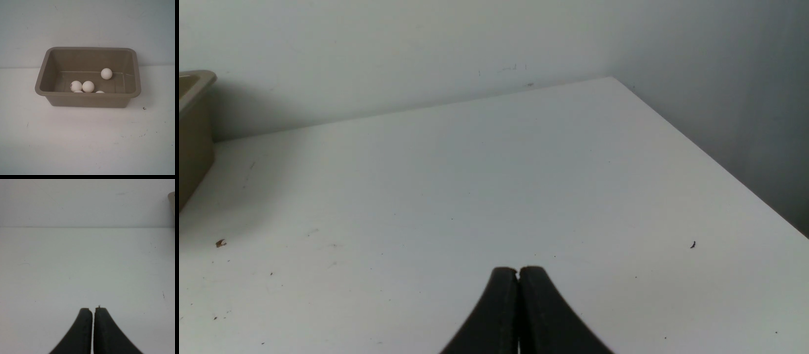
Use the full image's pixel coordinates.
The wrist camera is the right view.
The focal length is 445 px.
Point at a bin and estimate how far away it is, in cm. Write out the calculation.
Position in the image: (191, 132)
Edges: (198, 70), (198, 186)
Size in pixels = 186 - 70 = 116 px
Actual size ≈ 12.0 cm
Depth = focal length × actual size / size in pixels = 445 × 12.0 / 116 = 46.0 cm
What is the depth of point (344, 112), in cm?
56.1
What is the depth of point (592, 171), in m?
0.426
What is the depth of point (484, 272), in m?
0.330
